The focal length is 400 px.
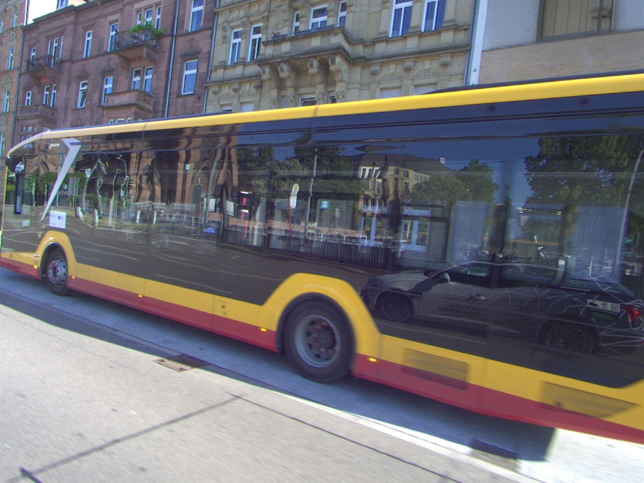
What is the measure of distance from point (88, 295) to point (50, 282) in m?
1.37

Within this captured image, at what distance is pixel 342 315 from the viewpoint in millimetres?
4388

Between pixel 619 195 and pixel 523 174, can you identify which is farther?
pixel 619 195

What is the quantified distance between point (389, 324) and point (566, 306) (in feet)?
5.04

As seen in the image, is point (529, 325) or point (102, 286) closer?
point (529, 325)

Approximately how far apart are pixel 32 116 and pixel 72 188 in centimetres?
2580

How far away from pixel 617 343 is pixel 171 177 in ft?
22.2

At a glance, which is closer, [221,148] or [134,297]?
[221,148]

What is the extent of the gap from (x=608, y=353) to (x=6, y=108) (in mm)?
44347

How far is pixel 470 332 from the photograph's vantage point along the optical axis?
3.73 metres

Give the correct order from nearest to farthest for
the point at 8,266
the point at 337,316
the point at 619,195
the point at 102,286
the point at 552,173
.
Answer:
the point at 552,173 → the point at 337,316 → the point at 619,195 → the point at 102,286 → the point at 8,266

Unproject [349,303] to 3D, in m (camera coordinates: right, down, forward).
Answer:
(0.30, 0.66, 4.42)

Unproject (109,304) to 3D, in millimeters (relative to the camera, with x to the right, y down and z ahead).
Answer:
(-4063, 1150, 7403)

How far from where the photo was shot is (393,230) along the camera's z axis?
4.19m

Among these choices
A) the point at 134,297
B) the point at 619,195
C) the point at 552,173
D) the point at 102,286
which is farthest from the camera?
the point at 102,286

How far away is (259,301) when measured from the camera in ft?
16.5

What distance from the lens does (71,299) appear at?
7.46 m

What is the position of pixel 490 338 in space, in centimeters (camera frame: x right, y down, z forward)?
(153, 85, 366)

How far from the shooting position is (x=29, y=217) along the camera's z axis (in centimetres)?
811

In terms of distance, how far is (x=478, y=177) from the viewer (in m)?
4.06

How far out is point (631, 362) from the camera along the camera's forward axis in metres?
3.15

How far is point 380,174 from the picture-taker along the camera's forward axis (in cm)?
447

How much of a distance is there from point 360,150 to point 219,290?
261 cm
